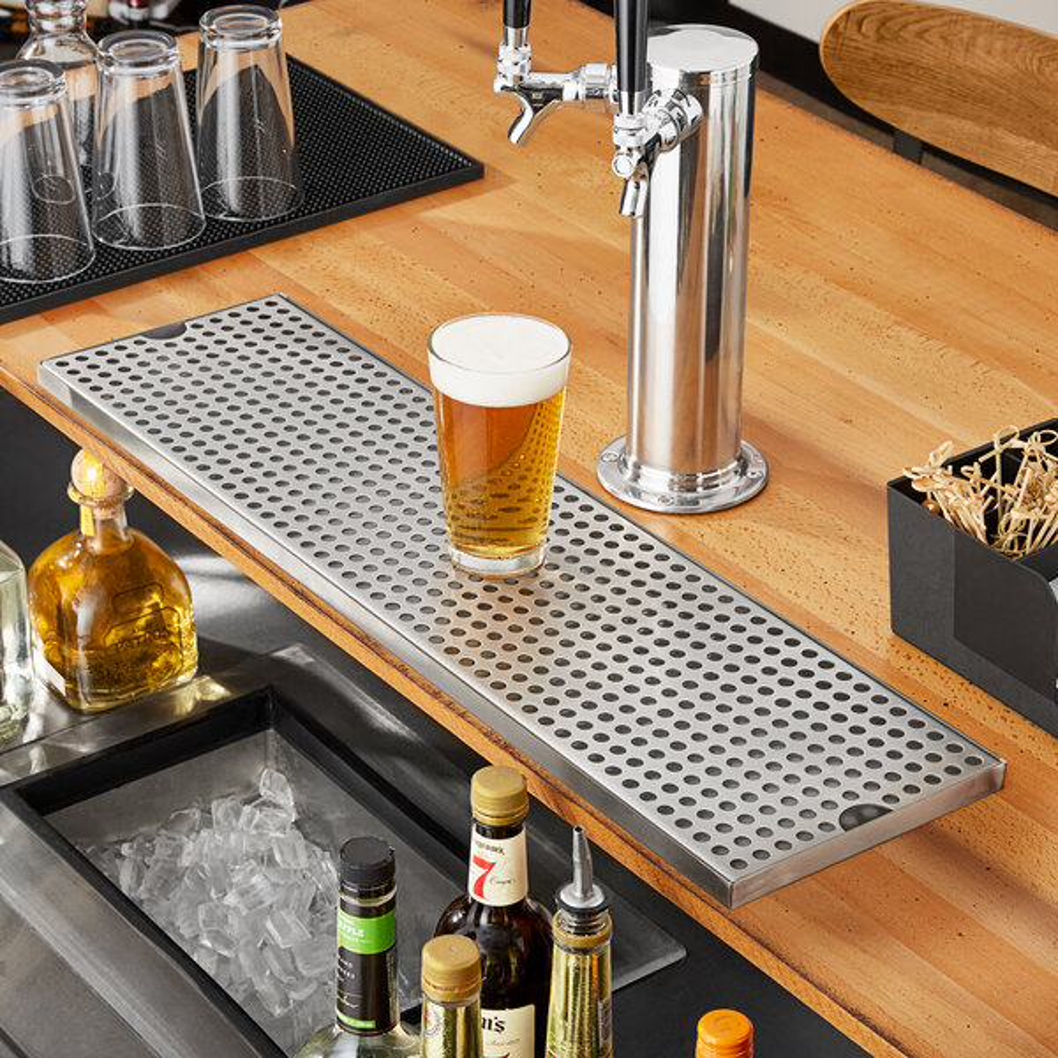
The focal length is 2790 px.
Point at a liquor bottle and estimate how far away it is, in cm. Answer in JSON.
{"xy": [108, 603], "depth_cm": 210.3}
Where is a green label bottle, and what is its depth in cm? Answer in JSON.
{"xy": [365, 961], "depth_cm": 150.3}
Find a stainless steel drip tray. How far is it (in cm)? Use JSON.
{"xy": [554, 633], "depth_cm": 159.6}
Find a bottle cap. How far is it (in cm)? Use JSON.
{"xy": [452, 968], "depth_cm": 143.7}
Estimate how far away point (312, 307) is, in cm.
197.8
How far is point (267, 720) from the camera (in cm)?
212.4
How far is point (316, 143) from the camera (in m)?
2.242
